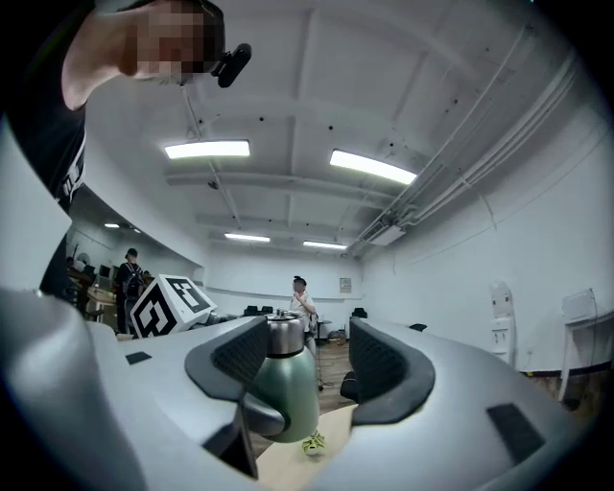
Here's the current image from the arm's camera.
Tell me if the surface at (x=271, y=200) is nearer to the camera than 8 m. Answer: yes
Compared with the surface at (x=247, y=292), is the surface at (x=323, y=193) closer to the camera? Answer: yes
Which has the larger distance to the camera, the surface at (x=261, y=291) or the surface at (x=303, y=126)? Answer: the surface at (x=261, y=291)
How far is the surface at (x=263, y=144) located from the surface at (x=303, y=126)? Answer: about 0.75 m
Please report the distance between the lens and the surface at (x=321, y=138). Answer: about 2.04 m
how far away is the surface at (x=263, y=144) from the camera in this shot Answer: about 2.12 m
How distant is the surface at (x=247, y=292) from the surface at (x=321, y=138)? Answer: about 4.71 m
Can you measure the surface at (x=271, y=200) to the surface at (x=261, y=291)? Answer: about 2.94 m
